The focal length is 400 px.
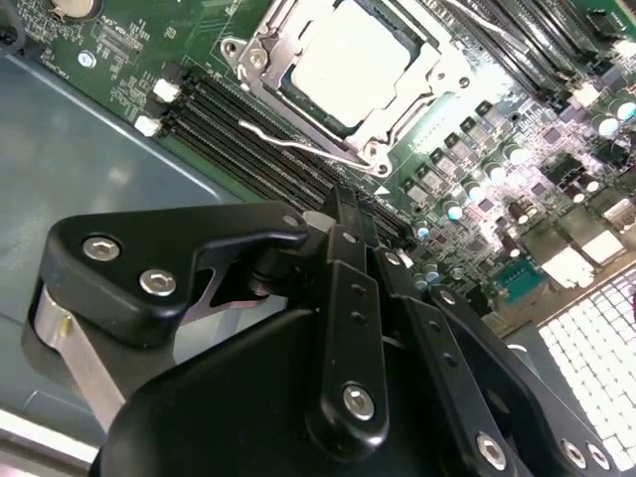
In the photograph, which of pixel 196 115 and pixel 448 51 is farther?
pixel 196 115

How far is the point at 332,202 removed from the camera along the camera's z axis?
152 millimetres

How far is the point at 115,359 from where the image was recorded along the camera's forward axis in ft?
0.220

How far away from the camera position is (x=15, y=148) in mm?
148

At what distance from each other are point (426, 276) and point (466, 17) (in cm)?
13.6

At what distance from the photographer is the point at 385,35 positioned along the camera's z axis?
0.167m

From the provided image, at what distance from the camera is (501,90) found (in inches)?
7.26

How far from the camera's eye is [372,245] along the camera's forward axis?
0.422 feet

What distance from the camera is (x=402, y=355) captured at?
88 millimetres

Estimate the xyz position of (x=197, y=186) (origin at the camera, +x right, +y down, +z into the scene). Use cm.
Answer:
(-6.2, -2.6, 20.6)

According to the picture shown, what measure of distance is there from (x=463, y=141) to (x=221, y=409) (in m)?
0.174

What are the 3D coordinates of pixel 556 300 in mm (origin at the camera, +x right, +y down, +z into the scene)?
(130, 35, 213)

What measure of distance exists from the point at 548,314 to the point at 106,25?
263mm

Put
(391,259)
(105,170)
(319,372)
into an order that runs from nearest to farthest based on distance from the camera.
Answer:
1. (319,372)
2. (391,259)
3. (105,170)

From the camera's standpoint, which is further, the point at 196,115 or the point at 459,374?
the point at 196,115

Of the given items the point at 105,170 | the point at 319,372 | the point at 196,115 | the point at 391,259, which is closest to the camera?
the point at 319,372

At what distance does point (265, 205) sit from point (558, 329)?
0.177 m

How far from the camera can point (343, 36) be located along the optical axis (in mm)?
168

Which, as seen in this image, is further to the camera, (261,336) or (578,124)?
(578,124)

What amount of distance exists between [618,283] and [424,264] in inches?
3.77

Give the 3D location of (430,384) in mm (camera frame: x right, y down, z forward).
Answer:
(22, 28, 75)

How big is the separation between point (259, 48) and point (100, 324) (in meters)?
0.145

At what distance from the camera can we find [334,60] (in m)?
0.173
